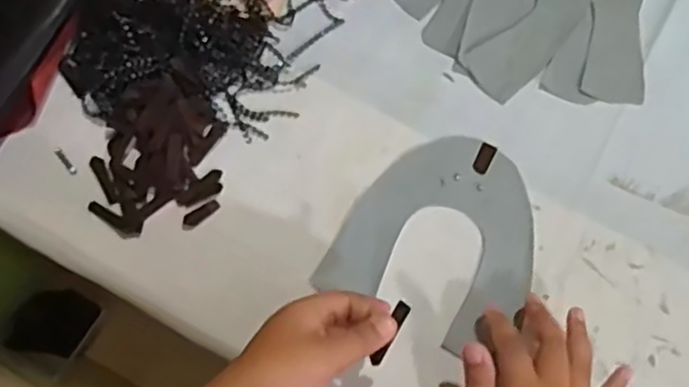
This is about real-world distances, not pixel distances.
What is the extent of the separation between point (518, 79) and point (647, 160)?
0.404 ft

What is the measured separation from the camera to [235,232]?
0.516m

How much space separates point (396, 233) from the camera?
515 mm

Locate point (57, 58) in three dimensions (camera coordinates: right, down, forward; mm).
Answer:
(-229, -108, 537)

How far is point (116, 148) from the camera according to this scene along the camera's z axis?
52.8 centimetres

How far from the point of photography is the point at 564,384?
0.437 m

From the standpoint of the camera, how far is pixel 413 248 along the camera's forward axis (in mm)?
512

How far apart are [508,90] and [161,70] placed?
28.2 cm

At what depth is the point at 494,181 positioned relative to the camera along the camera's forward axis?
0.535 meters

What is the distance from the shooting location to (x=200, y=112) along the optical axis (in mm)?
540

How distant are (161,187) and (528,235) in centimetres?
28.4

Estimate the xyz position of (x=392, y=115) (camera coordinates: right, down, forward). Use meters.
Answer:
(0.039, -0.064, 0.555)

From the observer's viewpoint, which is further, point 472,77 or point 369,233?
point 472,77

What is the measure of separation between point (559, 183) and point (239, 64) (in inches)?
10.87

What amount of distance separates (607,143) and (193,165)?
333 millimetres

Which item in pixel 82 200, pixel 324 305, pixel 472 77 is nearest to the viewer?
pixel 324 305

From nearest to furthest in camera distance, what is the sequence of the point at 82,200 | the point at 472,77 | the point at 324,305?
the point at 324,305 < the point at 82,200 < the point at 472,77

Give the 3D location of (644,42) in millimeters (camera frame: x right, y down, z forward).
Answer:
(258, -129, 579)

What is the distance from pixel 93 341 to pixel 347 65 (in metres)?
0.869

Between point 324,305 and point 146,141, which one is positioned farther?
point 146,141

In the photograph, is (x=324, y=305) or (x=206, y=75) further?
(x=206, y=75)

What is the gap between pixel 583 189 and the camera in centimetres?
53.4

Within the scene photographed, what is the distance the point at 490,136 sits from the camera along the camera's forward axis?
0.548 metres
